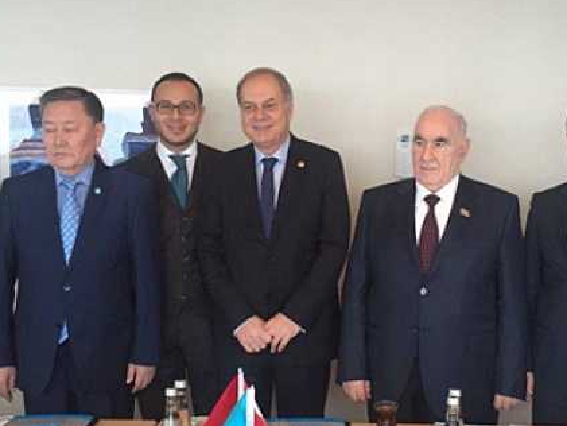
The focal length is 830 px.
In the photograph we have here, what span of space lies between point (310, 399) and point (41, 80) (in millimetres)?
2074

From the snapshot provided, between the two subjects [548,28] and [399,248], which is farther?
[548,28]

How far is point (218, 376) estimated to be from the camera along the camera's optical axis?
10.9 ft

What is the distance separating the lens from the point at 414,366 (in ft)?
9.68

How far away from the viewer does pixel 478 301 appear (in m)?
2.92

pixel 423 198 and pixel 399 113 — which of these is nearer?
pixel 423 198

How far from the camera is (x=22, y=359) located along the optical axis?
2967mm

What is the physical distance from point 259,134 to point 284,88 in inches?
8.0

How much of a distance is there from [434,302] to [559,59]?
68.2 inches

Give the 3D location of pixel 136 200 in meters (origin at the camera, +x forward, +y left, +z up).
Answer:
(3.05, 0.53, 0.05)

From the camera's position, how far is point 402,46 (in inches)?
159

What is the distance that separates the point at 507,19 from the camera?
402cm

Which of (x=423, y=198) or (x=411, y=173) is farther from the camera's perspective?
(x=411, y=173)

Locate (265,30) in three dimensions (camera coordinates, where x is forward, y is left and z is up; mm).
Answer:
(4062, 85, 888)

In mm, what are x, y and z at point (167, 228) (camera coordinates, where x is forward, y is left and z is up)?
(3394, 470, -63)

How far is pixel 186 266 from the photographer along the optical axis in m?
3.38

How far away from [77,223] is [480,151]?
2.05m

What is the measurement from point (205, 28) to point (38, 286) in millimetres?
1674

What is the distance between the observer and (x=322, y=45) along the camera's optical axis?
13.3 ft

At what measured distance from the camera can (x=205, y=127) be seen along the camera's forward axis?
13.5 feet

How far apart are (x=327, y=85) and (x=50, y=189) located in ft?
5.22
